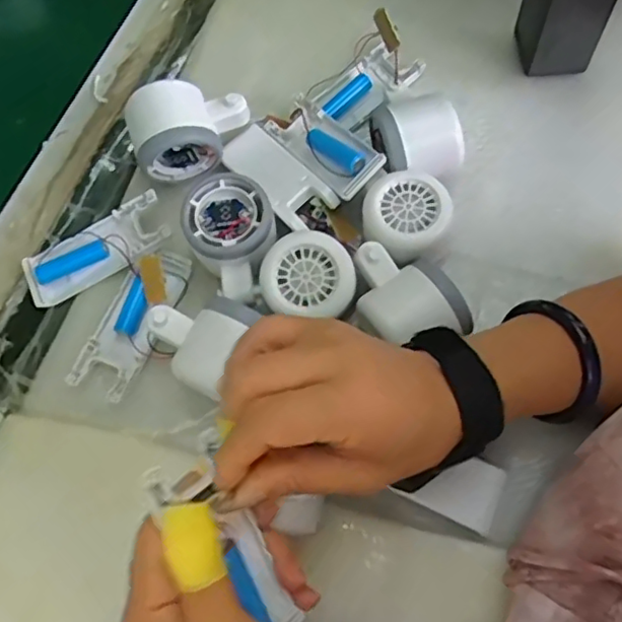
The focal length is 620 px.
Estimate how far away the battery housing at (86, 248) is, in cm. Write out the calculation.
Edges: (34, 304), (169, 229)
Actual size ≈ 10.7 cm
Apparent size = sqrt((169 - 34)^2 + (304 - 229)^2) = 154 px
Depth = focal length * actual size / apparent size = 620 * 10.7 / 154 = 43.1 cm
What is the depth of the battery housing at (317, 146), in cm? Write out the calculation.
Edges: (267, 117), (355, 195)
Actual size ≈ 8.4 cm
Apparent size = sqrt((355 - 267)^2 + (195 - 117)^2) = 118 px
Depth = focal length * actual size / apparent size = 620 * 8.4 / 118 = 44.1 cm
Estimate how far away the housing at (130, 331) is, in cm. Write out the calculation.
Edges: (191, 263), (106, 399)
Actual size ≈ 10.7 cm
Apparent size = sqrt((191 - 106)^2 + (399 - 263)^2) = 160 px
Depth = focal length * actual size / apparent size = 620 * 10.7 / 160 = 41.5 cm
